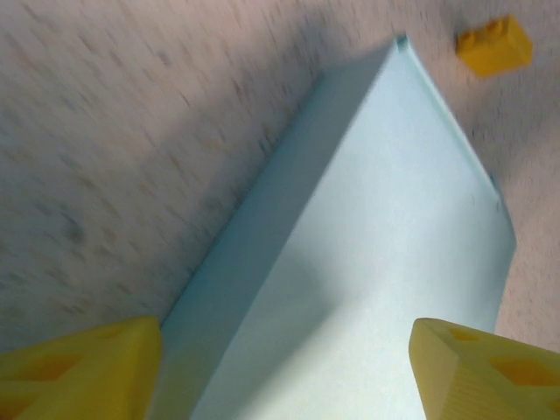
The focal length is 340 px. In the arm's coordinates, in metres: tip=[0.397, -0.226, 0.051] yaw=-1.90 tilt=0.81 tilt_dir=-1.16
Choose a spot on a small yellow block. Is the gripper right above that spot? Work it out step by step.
Small yellow block: pixel (494, 45)
Where the gripper would land: (280, 333)
Gap right in the picture: about 0.175 m
Gap up in the picture: about 0.141 m
Picture right, in the arm's axes = (cos(yaw), sin(yaw)) = (cos(-1.90), sin(-1.90)) = (-0.323, -0.946)
Picture up, in the arm's axes = (-sin(yaw), cos(yaw)) = (0.946, -0.323)
Move = gap right * picture right + gap up * picture up = 0.175 * (-0.323, -0.946) + 0.141 * (0.946, -0.323) = (0.077, -0.211) m
Goal = tip + move = (0.397, -0.226) + (0.077, -0.211) = (0.474, -0.437) m
Length of the move = sqrt(0.077^2 + (-0.211)^2) = 0.225 m
Lined up (within 0.02 m)? 0.225 >= 0.02, so no
